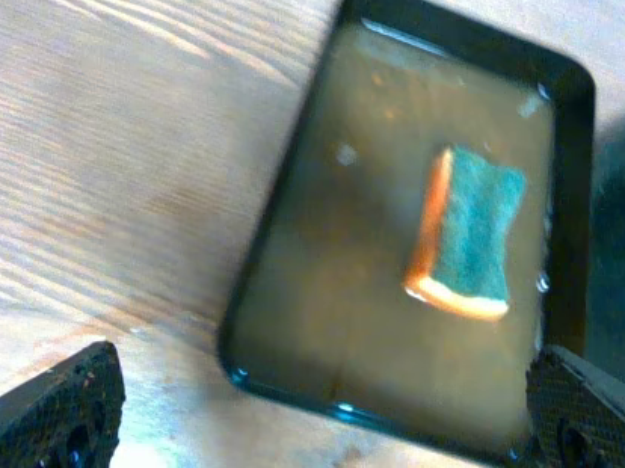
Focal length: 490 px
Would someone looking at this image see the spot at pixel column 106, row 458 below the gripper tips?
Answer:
Yes.
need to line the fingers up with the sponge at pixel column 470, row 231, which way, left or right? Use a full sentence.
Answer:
From the hand's current position, the sponge at pixel column 470, row 231 is to the right.
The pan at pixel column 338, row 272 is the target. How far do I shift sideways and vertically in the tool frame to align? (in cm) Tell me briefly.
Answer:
The gripper should go 0.7 centimetres right and 9.1 centimetres down.
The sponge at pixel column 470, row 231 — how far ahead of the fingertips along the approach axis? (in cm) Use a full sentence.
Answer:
The approach depth from the fingertips to the sponge at pixel column 470, row 231 is about 17.3 centimetres.
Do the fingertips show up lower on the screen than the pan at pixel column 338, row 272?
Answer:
Yes.
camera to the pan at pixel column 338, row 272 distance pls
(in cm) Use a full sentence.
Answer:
Judging by eye, the pan at pixel column 338, row 272 is 28.3 centimetres from the camera.
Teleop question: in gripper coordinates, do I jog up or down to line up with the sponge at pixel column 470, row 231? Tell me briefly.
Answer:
Go down.
